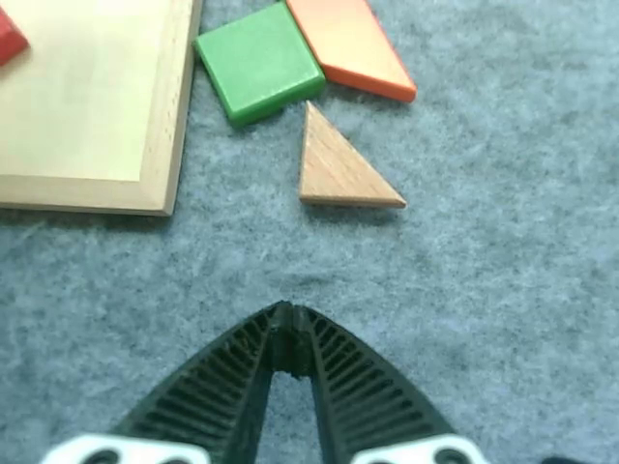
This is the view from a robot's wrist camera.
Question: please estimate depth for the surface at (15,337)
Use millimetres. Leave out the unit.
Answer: 143

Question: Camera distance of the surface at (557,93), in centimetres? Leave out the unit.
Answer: 15.9

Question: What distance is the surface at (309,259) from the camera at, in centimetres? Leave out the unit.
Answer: 14.8

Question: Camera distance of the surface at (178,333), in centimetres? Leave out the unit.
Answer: 14.3

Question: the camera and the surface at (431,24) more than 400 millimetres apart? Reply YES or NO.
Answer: NO

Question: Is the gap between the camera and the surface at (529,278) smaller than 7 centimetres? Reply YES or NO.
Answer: NO

